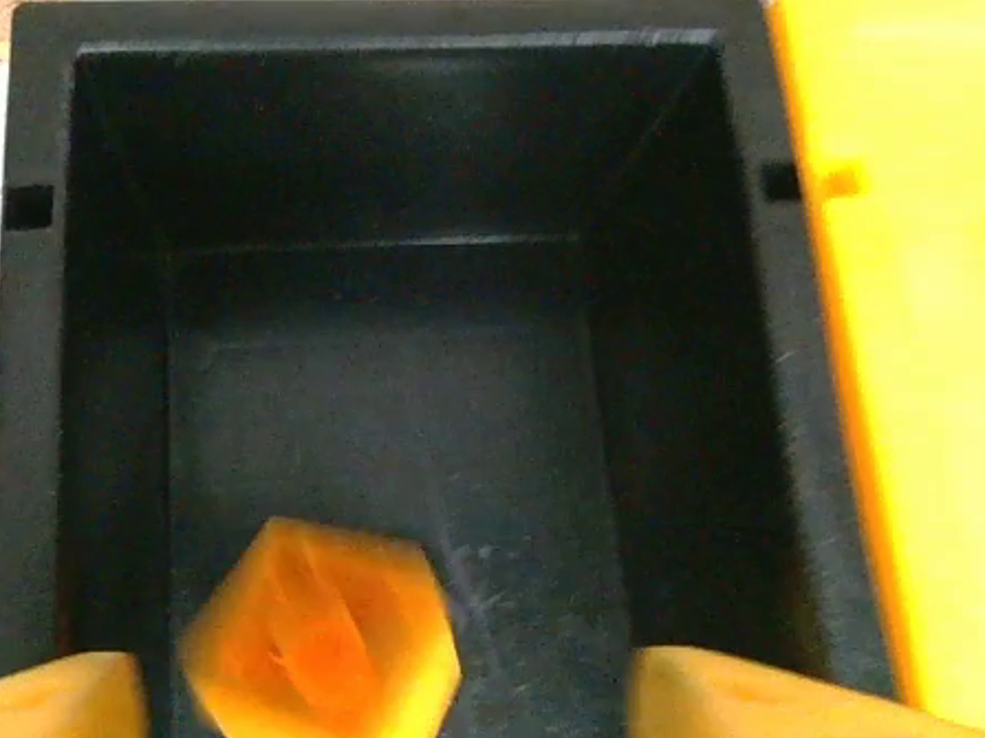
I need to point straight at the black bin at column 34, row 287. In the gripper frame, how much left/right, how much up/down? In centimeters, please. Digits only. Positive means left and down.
4.9, -3.1
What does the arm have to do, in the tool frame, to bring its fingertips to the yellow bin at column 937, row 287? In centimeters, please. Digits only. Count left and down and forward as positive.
-8.4, -2.8, 5.3
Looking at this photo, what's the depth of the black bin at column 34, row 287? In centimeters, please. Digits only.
11.9
